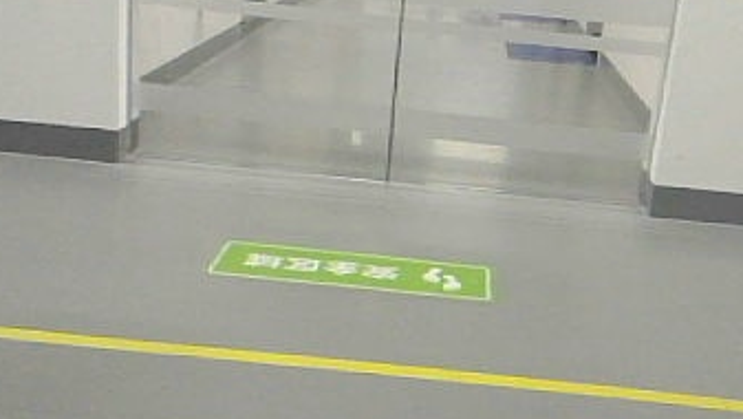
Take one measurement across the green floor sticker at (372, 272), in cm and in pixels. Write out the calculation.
Real size ≈ 76.0 cm
Opposite edges: (215, 256), (492, 285)
Size in the image = √((492 - 215)² + (285 - 256)²) = 279 px
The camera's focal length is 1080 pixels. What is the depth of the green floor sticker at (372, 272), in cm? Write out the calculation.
Distance from the camera = focal length × real size / size in the image = 1080 × 76.0 / 279 = 294.2 cm
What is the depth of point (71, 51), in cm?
365.3
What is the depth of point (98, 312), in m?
2.527
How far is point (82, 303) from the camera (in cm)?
257.6
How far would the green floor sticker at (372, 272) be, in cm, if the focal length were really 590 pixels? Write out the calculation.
Distance from the camera = focal length × real size / size in the image = 590 × 76.0 / 279 = 160.7 cm
